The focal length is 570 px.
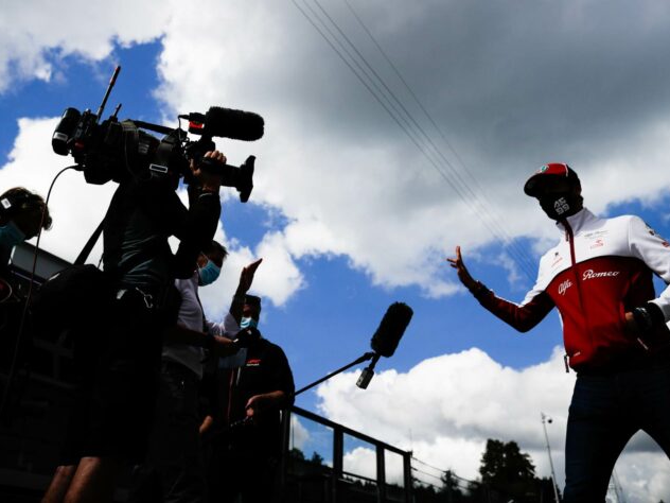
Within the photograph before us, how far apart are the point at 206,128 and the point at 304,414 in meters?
4.90

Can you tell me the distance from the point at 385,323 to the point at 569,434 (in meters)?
1.38

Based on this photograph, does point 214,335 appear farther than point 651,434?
Yes

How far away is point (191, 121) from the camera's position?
268 centimetres

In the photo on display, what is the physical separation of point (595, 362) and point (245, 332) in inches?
74.4

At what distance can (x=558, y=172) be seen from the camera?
300cm

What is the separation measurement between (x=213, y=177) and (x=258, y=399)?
6.78 ft

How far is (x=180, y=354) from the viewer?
3039mm

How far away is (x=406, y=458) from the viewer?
30.7 feet

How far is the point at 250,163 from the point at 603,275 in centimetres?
171

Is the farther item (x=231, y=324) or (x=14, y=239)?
(x=231, y=324)

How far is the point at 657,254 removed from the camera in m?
2.58

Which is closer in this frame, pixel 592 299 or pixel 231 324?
pixel 592 299

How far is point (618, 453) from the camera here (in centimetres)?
238

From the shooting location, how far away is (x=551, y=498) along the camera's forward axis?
3.69 m

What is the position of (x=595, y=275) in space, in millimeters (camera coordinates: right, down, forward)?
(1217, 112, 2654)

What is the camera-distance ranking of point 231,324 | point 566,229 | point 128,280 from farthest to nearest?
point 231,324 > point 566,229 > point 128,280

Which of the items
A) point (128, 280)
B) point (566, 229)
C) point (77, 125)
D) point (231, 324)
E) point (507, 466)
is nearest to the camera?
point (128, 280)

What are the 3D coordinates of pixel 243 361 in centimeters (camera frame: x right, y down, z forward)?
(-61, 73, 379)

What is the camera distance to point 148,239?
217 cm

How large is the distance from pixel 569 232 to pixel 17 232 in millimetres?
2963

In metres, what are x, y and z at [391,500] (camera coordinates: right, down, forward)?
(0.86, 3.77, 8.63)

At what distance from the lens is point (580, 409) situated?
2445 mm
